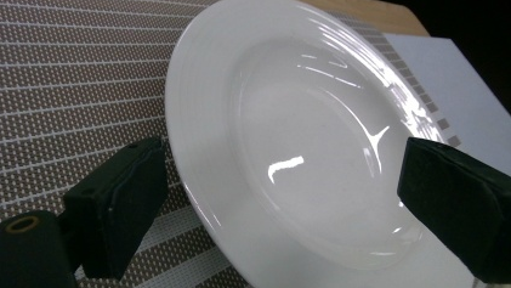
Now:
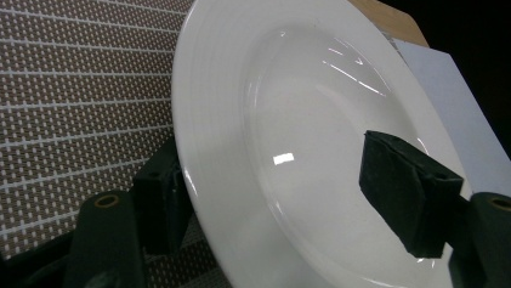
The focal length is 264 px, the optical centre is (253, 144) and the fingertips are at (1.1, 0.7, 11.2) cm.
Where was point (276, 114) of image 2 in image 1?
[261, 118]
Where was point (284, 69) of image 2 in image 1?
[266, 78]
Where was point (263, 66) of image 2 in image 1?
[245, 77]
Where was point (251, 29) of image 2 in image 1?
[231, 49]
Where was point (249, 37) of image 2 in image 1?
[229, 55]
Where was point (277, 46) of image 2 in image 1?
[256, 59]
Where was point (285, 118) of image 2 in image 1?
[271, 121]
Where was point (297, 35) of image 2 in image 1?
[275, 47]
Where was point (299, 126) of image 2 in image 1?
[284, 127]
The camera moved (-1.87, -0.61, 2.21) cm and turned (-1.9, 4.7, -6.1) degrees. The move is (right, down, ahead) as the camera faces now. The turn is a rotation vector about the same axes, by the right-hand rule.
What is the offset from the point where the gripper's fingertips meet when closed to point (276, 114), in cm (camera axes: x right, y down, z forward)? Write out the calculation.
Same point in image 1: (261, 118)
Lens distortion: small
With the camera's turn undone = (261, 118) rotated by (1.9, -4.7, 6.1) degrees = (243, 109)
Shift in x = 243 - 276 = -33 px
Pixels from centre = 243 - 253 = -10 px
Depth = (focal length · move right - pixels from centre · move ahead) / shift = (264 · (-1.87) - (-10) · 2.21) / (-33) = (-493.68 - (-22.1)) / (-33) = -471.58 / (-33) = 14.3 cm
Right of the camera = (x - centre x) · depth / focal length = (276 - 253) · 14.3 / 264 = 1.2 cm
Down from the camera = (y - centre y) · depth / focal length = (114 - 144) · 14.3 / 264 = -1.6 cm
Offset = (right, down, depth) - fingertips = (1.2, -1.6, 14.3) - (1.1, 0.7, 11.2) = (0.1, -2.3, 3.1) cm
Between the fingers? no
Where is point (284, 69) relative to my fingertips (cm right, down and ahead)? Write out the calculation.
Same point in image 1: (266, 78)
Lens distortion: small
With the camera's turn undone = (266, 78) rotated by (1.9, -4.7, 6.1) degrees = (252, 69)
Shift in x = 252 - 284 = -32 px
Pixels from centre = 252 - 253 = -1 px
Depth = (focal length · move right - pixels from centre · move ahead) / shift = (264 · (-1.87) - (-1) · 2.21) / (-32) = (-493.68 - (-2.21)) / (-32) = -491.47 / (-32) = 15.4 cm
Right of the camera = (x - centre x) · depth / focal length = (284 - 253) · 15.4 / 264 = 1.8 cm
Down from the camera = (y - centre y) · depth / focal length = (69 - 144) · 15.4 / 264 = -4.4 cm
Offset = (right, down, depth) - fingertips = (1.8, -4.4, 15.4) - (1.1, 0.7, 11.2) = (0.7, -5.1, 4.2) cm
Between the fingers? no
